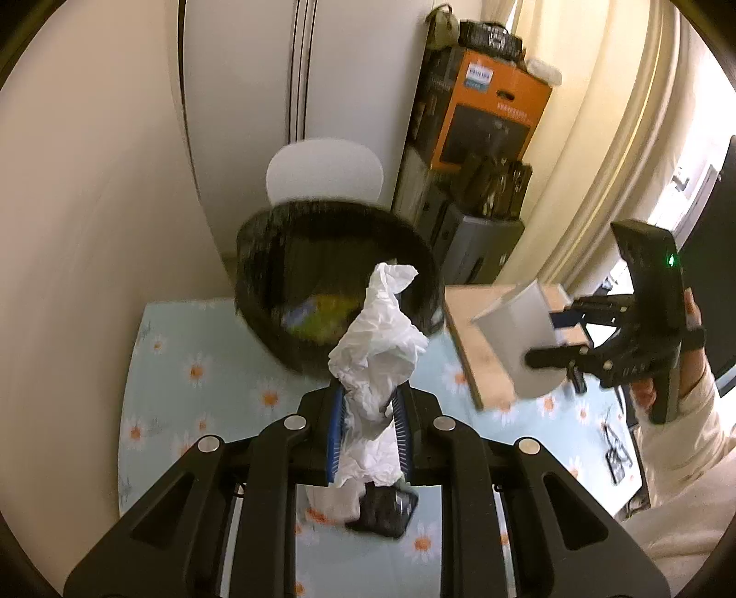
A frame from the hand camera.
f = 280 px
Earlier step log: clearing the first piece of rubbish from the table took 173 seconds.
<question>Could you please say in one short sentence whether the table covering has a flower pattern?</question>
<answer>Yes, the table covering has a flower pattern.</answer>
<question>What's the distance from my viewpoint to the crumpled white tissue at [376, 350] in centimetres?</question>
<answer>10.4 cm, roughly.</answer>
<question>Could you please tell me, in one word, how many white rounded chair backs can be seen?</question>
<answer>One</answer>
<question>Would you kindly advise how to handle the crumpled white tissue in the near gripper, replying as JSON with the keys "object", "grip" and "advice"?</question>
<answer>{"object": "crumpled white tissue", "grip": "light pinch", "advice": "Hold it gently so it does not tear, and keep it clear of the rim when lowering it into the black container."}</answer>
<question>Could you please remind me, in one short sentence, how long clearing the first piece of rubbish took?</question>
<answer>Clearing the first piece of rubbish took 173 seconds.</answer>
